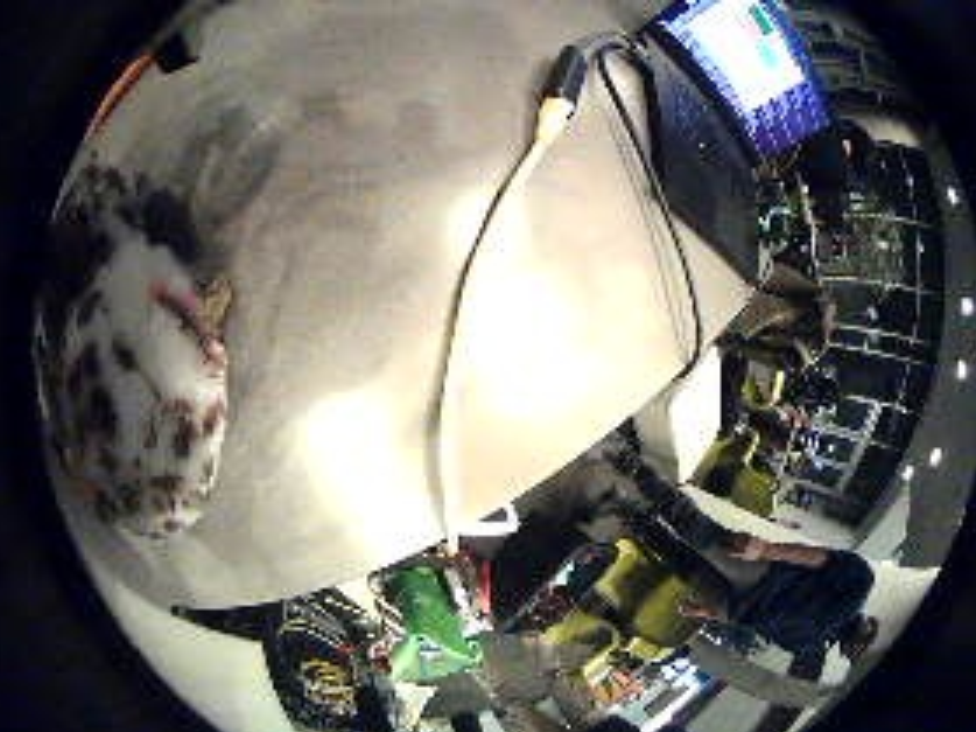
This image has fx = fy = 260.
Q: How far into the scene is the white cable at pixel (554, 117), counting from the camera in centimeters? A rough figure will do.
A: 12 cm
